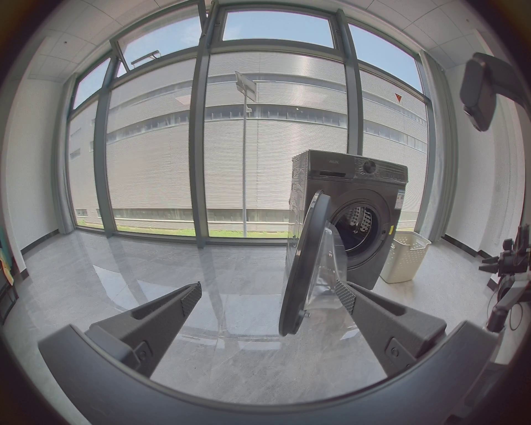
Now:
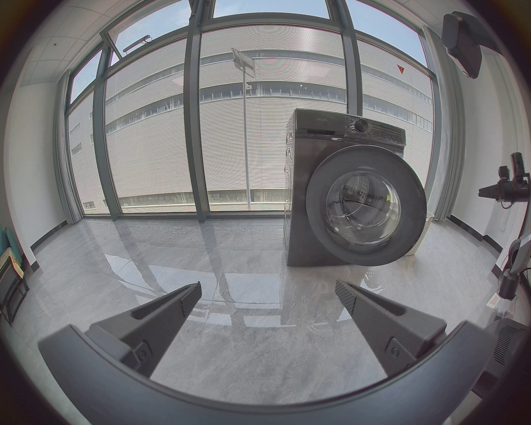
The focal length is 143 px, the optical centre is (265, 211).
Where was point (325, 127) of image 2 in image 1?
[337, 169]
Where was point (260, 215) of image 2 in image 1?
[261, 243]
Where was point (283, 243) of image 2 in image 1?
[285, 274]
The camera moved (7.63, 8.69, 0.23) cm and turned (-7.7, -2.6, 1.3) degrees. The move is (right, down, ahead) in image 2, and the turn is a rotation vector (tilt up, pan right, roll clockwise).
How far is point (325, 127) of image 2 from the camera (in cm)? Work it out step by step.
In image 1: (337, 169)
Lens distortion: too large to triangulate
Depth by eye ≈ 50.2 cm
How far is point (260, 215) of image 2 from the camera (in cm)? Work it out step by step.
In image 1: (261, 243)
Lens distortion: small
Without the rotation = (261, 243) rotated by (7.7, 2.6, -1.3) degrees = (268, 223)
Shift in x = 268 - 260 = 8 px, too small to triangulate
Depth by eye ≈ 145.3 cm
